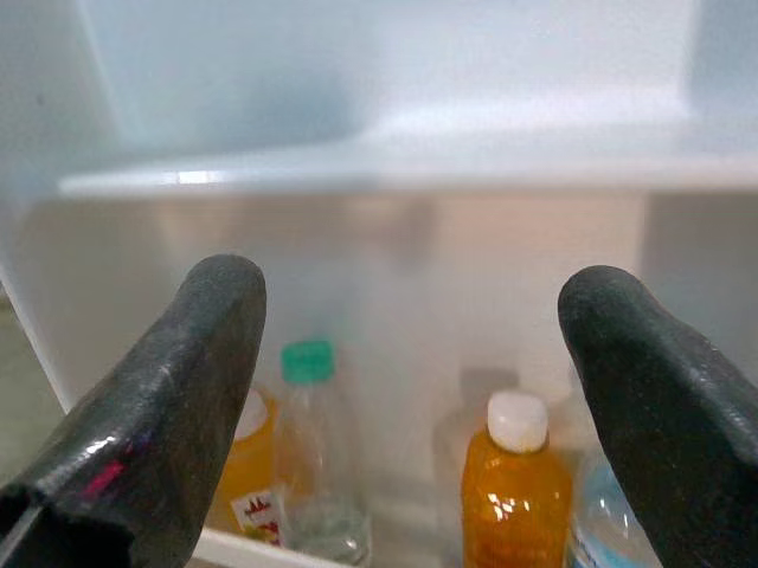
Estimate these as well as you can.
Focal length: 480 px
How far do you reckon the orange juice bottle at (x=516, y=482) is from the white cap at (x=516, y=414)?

Roughly 0.032 meters.

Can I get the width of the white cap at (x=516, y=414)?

Roughly 0.027 meters.

